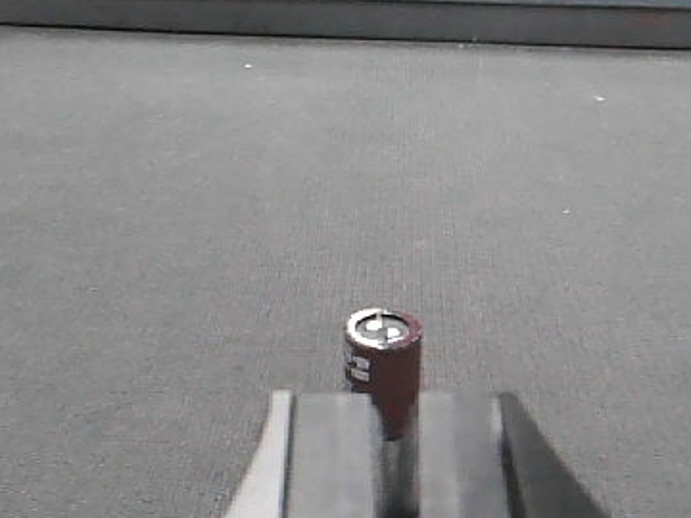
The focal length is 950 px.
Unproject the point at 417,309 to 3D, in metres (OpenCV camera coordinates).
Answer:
(0.034, 0.024, 0.449)

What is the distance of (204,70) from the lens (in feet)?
2.65

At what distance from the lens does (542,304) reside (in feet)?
1.49

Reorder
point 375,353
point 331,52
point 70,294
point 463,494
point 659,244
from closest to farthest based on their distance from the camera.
point 463,494 → point 375,353 → point 70,294 → point 659,244 → point 331,52

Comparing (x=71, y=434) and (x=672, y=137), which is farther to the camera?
(x=672, y=137)

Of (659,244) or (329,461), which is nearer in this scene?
(329,461)

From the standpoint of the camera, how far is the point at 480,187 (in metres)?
0.58

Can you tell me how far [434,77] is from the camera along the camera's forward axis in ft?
2.61

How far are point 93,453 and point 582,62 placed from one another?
0.63 metres

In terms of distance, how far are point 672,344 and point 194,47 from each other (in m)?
0.59

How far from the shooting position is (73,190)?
0.57m

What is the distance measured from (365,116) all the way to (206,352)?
1.083 ft

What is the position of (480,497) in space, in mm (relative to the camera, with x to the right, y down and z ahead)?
(13, 23, 94)

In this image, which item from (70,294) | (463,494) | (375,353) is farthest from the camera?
(70,294)

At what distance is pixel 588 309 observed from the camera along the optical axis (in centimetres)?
44.8

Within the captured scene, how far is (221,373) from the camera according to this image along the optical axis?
403mm

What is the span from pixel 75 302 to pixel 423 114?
339mm

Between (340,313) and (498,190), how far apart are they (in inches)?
6.98

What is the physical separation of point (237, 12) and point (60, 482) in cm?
65.3

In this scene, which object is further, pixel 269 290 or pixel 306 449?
pixel 269 290

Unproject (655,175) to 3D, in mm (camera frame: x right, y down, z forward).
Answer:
(201, -54, 603)

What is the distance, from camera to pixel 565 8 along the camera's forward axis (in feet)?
2.90

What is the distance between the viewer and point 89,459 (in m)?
0.35
